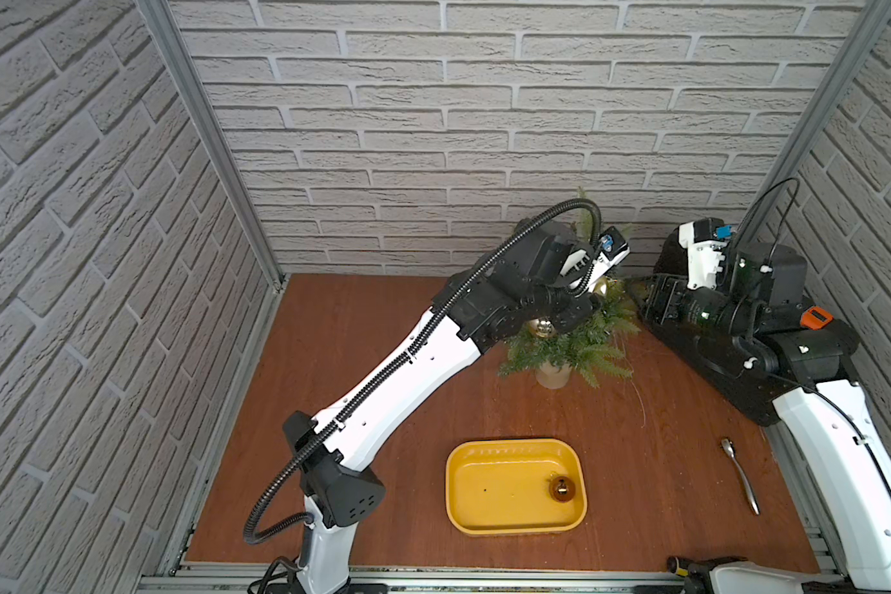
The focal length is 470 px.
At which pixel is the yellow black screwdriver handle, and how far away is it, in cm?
(680, 566), 78.0 cm
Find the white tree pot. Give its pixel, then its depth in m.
(549, 378), 1.003 m
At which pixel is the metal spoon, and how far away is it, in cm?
(728, 445), 92.1 cm
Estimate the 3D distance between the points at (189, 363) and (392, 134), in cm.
60.7
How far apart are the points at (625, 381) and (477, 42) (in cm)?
74.2
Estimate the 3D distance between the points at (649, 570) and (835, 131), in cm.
87.7
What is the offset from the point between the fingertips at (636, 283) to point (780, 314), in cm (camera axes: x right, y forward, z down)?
8.8, -19.8, 5.2
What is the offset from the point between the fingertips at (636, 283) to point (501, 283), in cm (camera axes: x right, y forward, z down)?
-21.4, -17.6, 1.7
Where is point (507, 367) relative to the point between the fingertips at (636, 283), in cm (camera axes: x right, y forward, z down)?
-18.1, 22.9, 14.8
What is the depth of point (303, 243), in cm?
118.6
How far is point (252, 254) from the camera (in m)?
1.160
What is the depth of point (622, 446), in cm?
94.2
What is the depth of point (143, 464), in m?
0.779
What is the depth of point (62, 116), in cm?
60.9
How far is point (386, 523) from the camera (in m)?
0.846
